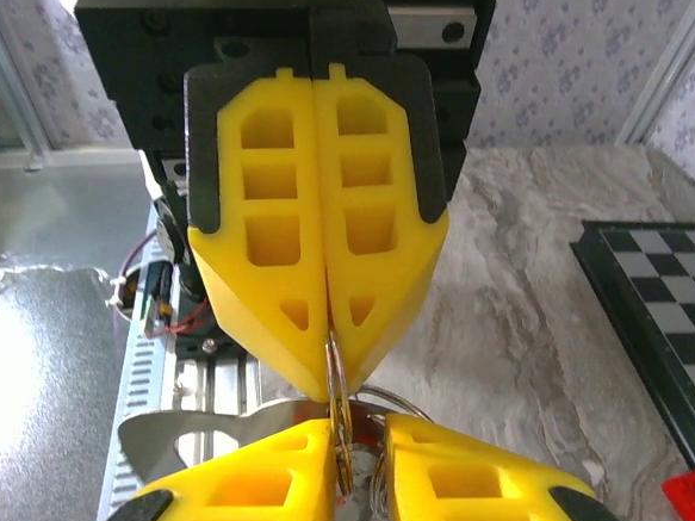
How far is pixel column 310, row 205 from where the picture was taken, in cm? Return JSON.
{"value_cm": 9.0}
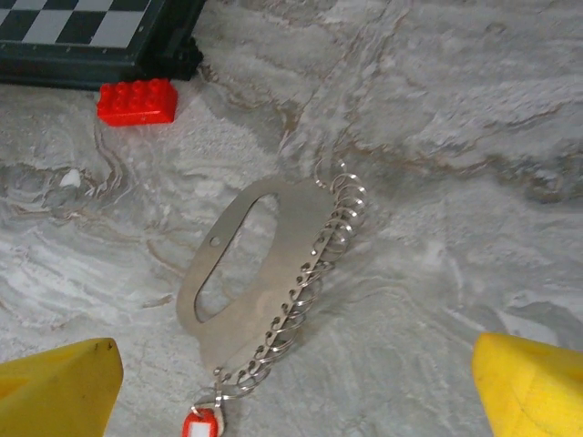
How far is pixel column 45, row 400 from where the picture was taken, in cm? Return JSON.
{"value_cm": 6.8}
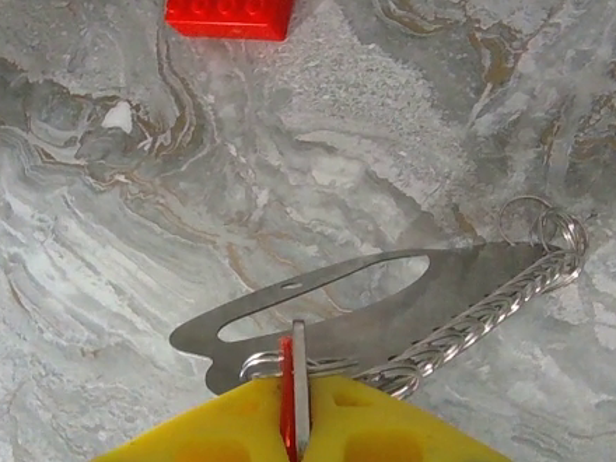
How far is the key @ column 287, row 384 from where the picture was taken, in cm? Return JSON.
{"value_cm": 8.3}
